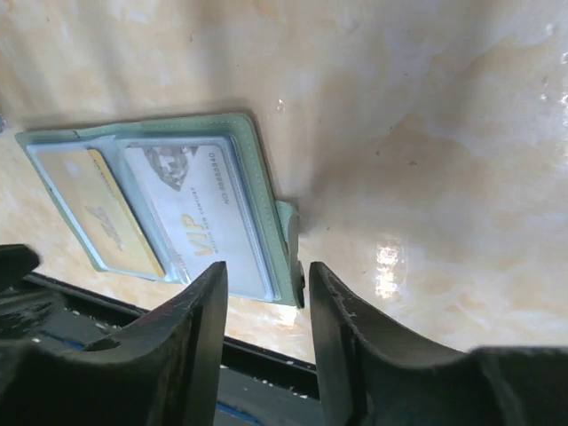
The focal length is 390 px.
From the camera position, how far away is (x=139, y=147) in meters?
0.173

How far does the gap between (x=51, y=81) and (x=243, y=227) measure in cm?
12.1

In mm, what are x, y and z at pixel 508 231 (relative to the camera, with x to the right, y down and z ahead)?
(78, 6, 132)

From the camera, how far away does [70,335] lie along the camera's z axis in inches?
15.13

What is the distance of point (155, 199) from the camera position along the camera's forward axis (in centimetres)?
18.9

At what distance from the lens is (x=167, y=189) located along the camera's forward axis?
7.13 inches

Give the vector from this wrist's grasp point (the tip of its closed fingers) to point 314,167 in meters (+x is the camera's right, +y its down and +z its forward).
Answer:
(0.018, -0.039, 0.002)

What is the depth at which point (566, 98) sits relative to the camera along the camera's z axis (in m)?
0.104

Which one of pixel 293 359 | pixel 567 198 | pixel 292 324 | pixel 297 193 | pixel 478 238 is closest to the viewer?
pixel 567 198

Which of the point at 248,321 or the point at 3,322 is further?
the point at 248,321

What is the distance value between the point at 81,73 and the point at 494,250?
7.48 inches

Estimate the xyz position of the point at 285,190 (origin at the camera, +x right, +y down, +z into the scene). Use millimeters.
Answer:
(0, -10, 164)

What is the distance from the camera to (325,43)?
122 mm

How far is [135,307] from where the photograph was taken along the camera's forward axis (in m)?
0.296

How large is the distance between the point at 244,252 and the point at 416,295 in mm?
80

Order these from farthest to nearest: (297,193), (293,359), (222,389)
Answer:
(222,389) > (293,359) > (297,193)

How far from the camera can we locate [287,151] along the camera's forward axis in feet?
0.498

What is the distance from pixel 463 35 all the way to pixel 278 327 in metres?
0.174

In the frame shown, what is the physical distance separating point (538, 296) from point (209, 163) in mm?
137

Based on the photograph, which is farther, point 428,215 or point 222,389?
point 222,389

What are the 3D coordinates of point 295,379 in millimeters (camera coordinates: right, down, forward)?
(8, 112, 257)

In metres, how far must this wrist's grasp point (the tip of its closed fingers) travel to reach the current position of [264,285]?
0.048

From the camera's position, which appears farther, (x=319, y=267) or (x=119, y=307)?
(x=119, y=307)

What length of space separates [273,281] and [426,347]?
12.6cm

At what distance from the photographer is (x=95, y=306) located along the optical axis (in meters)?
0.331

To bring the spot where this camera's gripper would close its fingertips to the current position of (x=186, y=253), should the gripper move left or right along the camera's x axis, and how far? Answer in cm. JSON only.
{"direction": "left", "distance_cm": 4.6}

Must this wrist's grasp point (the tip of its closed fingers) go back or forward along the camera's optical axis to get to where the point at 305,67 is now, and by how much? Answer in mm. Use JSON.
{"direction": "back", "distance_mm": 19}
